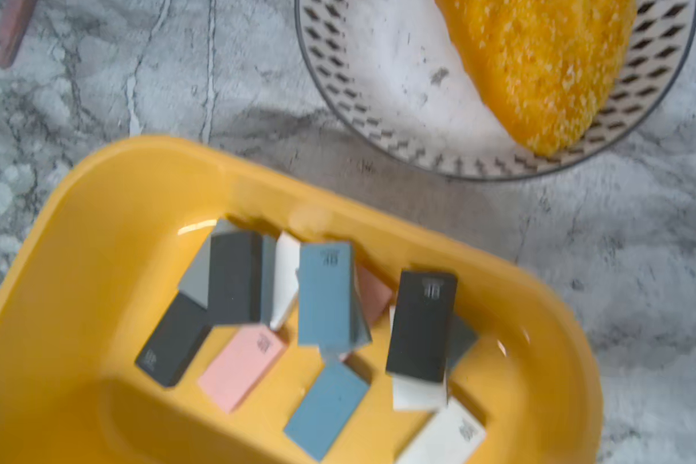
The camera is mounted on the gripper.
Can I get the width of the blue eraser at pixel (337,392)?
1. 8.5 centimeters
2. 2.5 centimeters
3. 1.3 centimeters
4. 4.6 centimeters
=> 2
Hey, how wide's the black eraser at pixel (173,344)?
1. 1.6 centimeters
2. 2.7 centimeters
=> 2
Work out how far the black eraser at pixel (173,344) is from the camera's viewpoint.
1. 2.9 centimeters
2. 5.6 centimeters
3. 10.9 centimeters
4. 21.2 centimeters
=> 4
